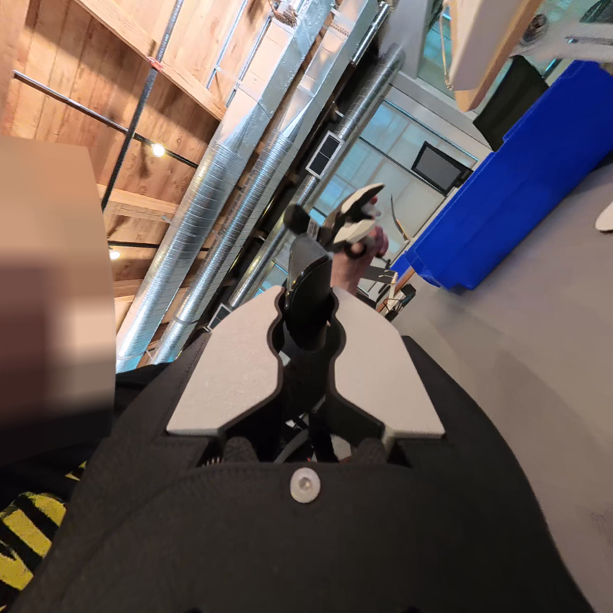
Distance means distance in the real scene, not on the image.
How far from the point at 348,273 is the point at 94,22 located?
2772mm

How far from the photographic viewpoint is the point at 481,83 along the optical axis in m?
0.216

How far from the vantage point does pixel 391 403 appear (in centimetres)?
7.0

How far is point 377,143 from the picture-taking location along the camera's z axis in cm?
488.6

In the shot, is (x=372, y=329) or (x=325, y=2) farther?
(x=325, y=2)

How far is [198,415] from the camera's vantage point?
0.215ft

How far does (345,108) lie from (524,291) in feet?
17.536

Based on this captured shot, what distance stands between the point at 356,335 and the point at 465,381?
19.2 centimetres

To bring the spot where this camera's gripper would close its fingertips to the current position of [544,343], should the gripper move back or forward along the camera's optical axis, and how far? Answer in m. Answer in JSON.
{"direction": "forward", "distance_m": 0.037}

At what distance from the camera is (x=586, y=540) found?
3.73 inches

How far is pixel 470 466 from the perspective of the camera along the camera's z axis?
2.22 inches

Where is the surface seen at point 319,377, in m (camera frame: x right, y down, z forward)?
(0.026, 0.141, 0.512)

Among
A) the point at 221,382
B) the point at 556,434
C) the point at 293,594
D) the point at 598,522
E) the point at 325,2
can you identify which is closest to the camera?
the point at 293,594

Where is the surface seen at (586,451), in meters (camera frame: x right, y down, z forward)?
(0.124, 0.064, 0.114)

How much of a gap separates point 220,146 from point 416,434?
320.3 centimetres

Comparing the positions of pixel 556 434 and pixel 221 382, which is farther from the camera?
pixel 556 434

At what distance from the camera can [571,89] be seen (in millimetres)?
300

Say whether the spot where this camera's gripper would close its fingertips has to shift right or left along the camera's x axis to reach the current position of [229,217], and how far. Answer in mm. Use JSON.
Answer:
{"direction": "left", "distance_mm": 1070}

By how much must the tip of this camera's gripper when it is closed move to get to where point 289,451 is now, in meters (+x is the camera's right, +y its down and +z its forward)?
(-0.042, 0.360, 0.478)

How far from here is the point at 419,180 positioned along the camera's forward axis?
476.2 centimetres

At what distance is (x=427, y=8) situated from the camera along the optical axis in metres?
3.066

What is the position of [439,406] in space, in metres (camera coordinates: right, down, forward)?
(0.036, 0.027, 0.069)

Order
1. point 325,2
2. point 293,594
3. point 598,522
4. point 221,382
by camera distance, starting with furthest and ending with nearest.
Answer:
point 325,2
point 598,522
point 221,382
point 293,594

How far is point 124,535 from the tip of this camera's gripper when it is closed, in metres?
0.115

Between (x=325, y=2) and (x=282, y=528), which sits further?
(x=325, y=2)

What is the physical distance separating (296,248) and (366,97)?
5.208 meters

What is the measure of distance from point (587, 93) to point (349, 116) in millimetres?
4821
